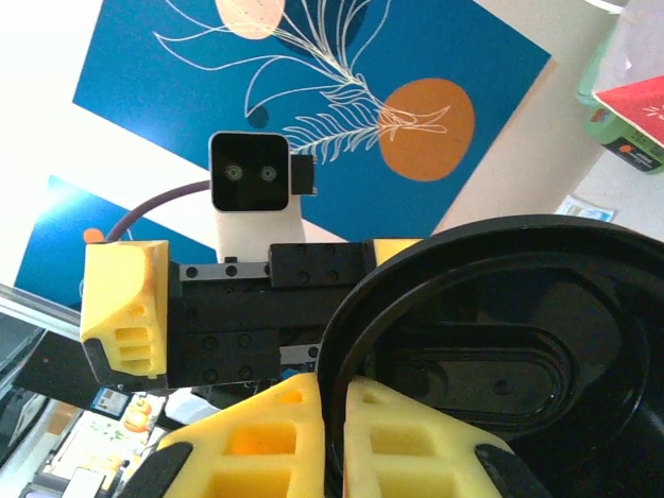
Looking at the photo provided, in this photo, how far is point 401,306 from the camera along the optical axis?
0.256ft

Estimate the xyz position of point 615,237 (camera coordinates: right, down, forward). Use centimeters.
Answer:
(4.9, -0.2, 7.2)

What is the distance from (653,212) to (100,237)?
2.691ft

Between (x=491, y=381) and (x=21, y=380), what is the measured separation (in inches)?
38.95

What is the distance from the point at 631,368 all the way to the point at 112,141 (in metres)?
0.725

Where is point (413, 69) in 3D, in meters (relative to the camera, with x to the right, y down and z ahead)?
(0.124, -0.273, 0.631)

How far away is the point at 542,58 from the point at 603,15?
102 mm

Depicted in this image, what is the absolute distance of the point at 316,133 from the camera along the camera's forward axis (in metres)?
0.662

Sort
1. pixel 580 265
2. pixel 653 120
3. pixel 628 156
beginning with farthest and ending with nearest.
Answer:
pixel 628 156, pixel 653 120, pixel 580 265

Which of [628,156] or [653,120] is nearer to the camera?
[653,120]

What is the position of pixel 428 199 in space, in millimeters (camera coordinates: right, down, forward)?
(164, -85, 709)

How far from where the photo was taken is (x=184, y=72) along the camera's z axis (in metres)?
0.621

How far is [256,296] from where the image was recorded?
0.686ft

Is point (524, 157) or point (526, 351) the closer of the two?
point (526, 351)

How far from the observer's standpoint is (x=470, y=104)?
0.655m

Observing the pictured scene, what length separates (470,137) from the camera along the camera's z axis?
26.55 inches

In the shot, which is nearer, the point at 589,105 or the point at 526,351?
the point at 526,351

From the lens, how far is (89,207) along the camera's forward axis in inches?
27.27

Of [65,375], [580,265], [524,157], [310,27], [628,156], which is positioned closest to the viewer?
[580,265]

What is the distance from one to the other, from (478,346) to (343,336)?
3.5 centimetres

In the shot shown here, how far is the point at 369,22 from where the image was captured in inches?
23.82

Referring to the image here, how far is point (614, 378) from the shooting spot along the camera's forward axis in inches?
3.84

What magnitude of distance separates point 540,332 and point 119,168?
0.712 meters
